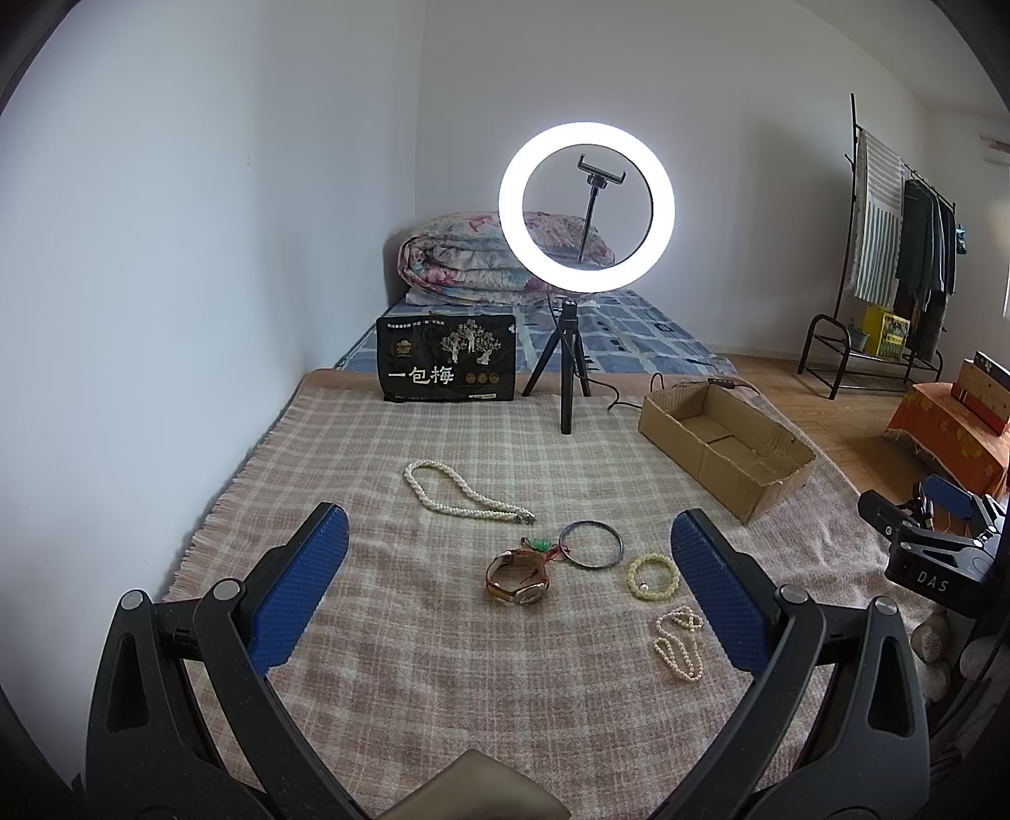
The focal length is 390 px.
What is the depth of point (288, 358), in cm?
62.5
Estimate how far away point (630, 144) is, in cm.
43.8
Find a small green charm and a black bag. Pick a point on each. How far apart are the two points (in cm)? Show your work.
Small green charm: pixel (538, 544), depth ≈ 39.3 cm
Black bag: pixel (444, 357), depth ≈ 64.3 cm
Gap across the image ≈ 26.3 cm
Depth gap = 64.3 − 39.3 = 25.0 cm
Straight-line distance = √(gap across the image² + depth gap²) = √(26.3² + 25.0²) = 36.3 cm
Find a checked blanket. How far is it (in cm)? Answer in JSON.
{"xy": [441, 442], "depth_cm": 55.9}
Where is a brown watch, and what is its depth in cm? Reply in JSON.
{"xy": [517, 578], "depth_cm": 35.4}
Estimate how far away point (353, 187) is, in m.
0.838
